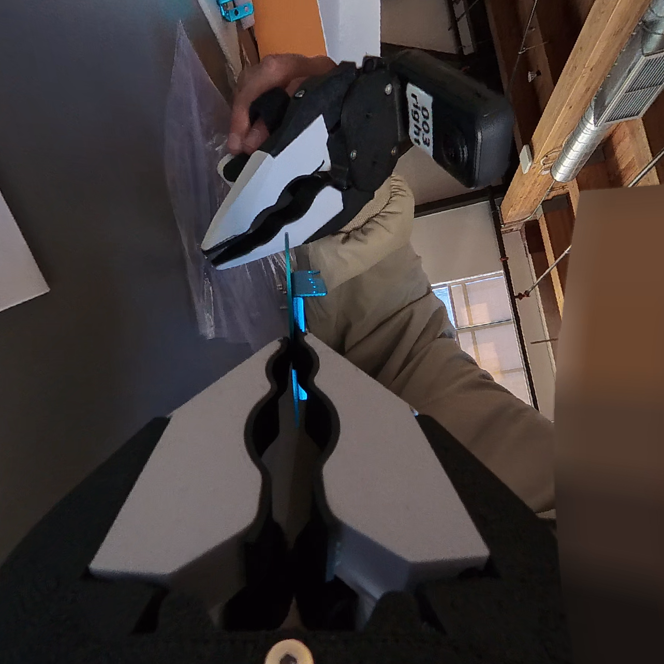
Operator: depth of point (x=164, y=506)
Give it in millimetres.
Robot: 69 mm
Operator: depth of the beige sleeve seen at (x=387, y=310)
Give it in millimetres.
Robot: 482 mm
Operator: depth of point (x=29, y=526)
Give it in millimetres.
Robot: 99 mm
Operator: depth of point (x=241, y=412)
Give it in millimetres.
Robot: 94 mm
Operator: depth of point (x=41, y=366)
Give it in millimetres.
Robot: 116 mm
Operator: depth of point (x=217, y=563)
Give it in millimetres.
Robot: 61 mm
